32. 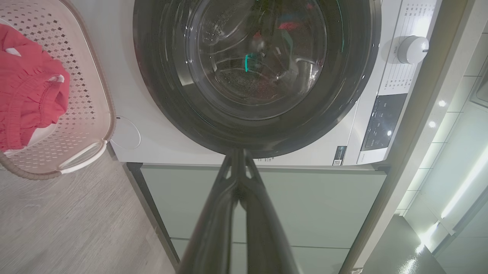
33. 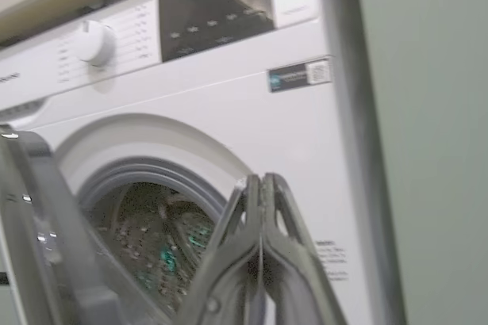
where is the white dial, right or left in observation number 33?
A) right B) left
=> B
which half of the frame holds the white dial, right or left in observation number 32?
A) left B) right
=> B
